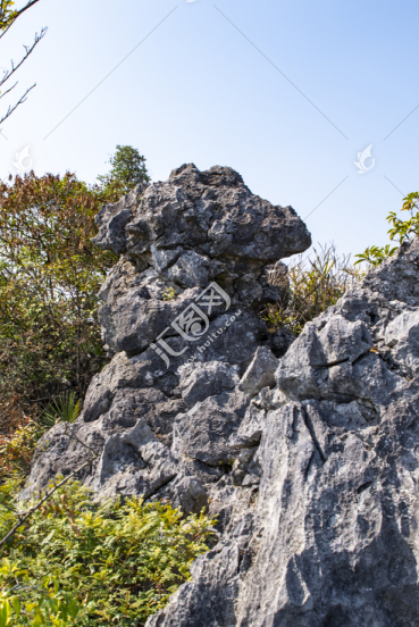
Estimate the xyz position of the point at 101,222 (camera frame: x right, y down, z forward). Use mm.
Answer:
(-1562, -1318, 7666)

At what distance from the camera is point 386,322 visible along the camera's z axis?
4280mm

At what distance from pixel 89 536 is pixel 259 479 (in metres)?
1.42

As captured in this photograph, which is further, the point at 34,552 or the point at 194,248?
the point at 194,248

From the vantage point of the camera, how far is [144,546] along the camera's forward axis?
4.00 m

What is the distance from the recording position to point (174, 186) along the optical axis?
7.00 m

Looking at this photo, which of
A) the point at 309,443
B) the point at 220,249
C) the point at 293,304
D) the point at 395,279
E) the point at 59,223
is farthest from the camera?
the point at 59,223

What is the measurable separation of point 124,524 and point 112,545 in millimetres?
174

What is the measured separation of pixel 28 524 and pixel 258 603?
6.99 ft

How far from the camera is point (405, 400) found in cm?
378

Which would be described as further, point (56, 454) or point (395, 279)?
point (56, 454)

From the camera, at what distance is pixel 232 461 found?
495 centimetres

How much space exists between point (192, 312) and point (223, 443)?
1.96 metres

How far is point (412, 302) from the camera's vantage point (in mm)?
4551

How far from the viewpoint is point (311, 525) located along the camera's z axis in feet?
11.0

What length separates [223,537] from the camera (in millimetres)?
3744

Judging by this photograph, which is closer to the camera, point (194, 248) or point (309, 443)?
point (309, 443)

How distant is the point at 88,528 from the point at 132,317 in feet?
9.68

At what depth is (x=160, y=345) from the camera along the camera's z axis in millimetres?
6360

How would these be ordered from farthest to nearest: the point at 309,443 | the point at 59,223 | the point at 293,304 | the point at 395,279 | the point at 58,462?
1. the point at 59,223
2. the point at 293,304
3. the point at 58,462
4. the point at 395,279
5. the point at 309,443

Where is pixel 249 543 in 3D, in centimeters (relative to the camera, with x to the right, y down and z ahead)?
(27, 155, 356)

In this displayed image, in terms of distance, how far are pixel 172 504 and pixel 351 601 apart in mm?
1919

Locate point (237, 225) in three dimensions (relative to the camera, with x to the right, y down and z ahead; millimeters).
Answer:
(351, -1102, 6710)
